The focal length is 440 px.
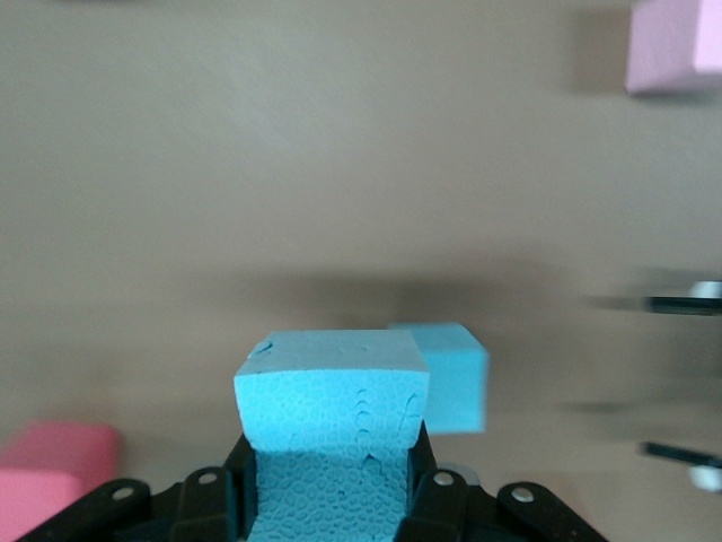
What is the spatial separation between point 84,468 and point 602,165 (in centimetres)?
44.7

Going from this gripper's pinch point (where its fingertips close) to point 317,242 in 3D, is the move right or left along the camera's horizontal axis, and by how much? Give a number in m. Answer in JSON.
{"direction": "left", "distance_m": 0.026}

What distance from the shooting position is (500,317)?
363 millimetres

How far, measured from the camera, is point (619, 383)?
1.272 feet

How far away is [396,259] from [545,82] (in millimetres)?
174

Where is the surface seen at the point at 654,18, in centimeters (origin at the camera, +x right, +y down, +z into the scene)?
(20.3, -17.9, 30.3)

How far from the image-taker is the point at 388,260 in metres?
0.344

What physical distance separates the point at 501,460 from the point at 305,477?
0.307 metres

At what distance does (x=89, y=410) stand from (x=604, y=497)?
0.461 meters

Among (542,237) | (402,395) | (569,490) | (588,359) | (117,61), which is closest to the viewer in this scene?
(402,395)

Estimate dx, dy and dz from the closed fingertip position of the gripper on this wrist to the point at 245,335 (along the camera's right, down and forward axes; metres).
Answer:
(-0.084, -0.015, 0.180)

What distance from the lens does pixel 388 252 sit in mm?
343

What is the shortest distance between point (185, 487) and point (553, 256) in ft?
1.066

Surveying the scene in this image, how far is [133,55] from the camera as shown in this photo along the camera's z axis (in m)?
0.297

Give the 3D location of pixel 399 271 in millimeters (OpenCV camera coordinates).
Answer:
(28, -3, 347)

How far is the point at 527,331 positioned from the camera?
0.369 meters

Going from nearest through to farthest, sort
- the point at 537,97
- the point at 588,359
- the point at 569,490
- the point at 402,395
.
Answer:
the point at 402,395 → the point at 537,97 → the point at 588,359 → the point at 569,490

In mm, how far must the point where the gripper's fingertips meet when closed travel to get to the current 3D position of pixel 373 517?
31

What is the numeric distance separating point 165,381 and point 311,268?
0.147 meters

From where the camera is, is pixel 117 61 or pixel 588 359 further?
pixel 588 359

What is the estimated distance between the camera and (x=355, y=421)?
0.454ft

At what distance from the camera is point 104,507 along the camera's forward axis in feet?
0.330

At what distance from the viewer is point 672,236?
0.365 m

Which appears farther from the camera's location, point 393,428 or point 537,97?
point 537,97

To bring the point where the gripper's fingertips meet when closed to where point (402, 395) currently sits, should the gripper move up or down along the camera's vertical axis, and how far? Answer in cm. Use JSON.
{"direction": "up", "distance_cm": 2.5}

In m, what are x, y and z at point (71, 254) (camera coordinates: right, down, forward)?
(-0.215, -0.016, 0.318)
